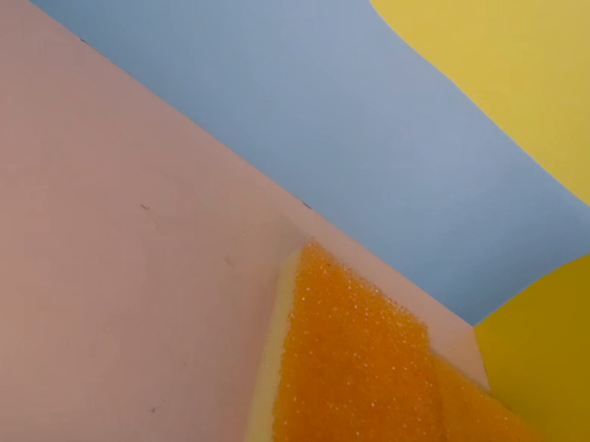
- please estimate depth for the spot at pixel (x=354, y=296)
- 8.8in
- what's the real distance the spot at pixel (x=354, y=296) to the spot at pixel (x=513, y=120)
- 8.0in
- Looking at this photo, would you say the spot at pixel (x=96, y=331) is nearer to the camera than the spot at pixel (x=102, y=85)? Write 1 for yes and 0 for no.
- 1
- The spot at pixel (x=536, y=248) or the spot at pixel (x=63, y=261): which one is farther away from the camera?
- The spot at pixel (x=536, y=248)
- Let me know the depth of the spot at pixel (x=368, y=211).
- 16.3in
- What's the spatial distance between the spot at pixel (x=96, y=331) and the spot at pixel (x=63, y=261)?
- 1.0in
